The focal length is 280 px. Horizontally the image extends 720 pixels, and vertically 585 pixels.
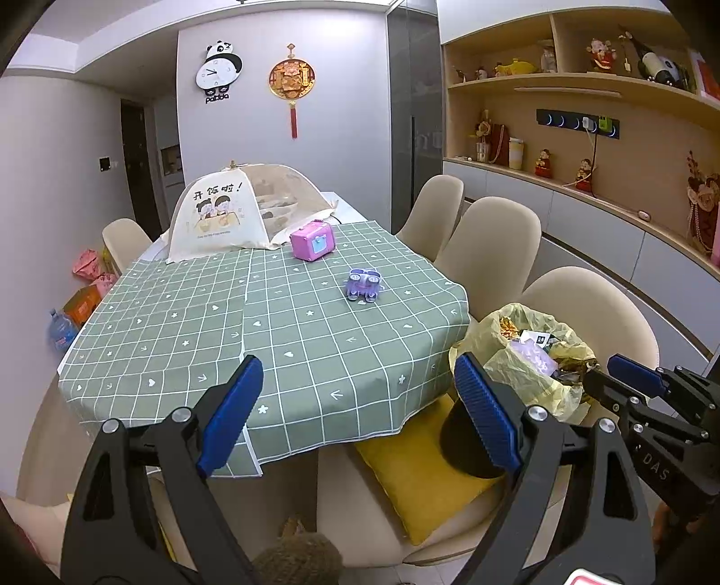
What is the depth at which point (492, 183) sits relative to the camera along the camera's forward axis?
1158 millimetres

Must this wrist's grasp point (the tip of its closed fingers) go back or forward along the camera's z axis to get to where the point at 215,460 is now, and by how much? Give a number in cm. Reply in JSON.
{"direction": "back", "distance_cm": 6.2}

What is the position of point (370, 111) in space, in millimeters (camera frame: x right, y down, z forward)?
(109, -1500, 2020)

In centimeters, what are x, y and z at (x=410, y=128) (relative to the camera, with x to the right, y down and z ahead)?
(38.9, -117.5, 179.1)

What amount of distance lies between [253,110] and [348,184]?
3.475ft

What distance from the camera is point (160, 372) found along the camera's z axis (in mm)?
353

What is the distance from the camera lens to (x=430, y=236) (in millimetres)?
1362

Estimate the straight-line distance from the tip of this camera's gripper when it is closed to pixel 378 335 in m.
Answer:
0.317

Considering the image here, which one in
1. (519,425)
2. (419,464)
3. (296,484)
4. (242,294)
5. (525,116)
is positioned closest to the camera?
(519,425)

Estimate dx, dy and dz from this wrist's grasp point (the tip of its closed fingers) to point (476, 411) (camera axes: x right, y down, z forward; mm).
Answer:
(46, 14, -38)

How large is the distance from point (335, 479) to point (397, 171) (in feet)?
7.269

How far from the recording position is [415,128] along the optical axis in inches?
68.15

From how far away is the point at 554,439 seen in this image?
0.058 meters

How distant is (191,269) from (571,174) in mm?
1556

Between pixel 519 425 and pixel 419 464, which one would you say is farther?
pixel 419 464

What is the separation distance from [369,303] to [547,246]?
0.843m

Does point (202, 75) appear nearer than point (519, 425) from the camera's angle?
No

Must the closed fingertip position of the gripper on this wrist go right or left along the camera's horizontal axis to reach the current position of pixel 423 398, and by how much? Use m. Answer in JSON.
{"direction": "right", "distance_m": 0.115}

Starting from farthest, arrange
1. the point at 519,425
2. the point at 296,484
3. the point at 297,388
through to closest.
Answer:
1. the point at 296,484
2. the point at 297,388
3. the point at 519,425

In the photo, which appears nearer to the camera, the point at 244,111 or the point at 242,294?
the point at 242,294

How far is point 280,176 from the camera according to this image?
3.299 feet

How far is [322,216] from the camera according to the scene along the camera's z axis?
990mm

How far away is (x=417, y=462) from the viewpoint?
44.0cm

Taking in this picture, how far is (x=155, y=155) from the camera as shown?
3.144 m

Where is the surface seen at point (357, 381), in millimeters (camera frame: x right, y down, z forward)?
(0, 128, 362)

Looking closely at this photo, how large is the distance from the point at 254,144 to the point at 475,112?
1.681m

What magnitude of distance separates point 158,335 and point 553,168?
5.310 feet
